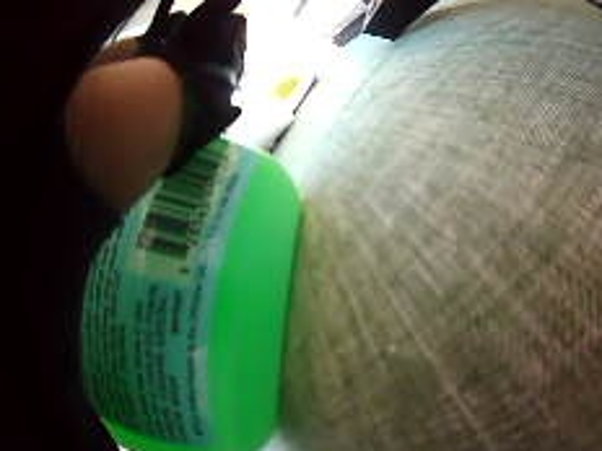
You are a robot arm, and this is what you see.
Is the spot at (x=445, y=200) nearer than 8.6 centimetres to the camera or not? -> Yes
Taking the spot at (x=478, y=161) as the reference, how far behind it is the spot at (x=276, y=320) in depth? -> It's 3.5 centimetres farther away.
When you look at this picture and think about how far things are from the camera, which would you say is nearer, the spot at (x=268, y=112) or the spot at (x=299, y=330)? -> The spot at (x=299, y=330), I think.
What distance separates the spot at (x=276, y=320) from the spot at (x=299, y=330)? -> It's about 0.9 centimetres.
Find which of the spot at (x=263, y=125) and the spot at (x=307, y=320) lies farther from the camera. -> That's the spot at (x=263, y=125).
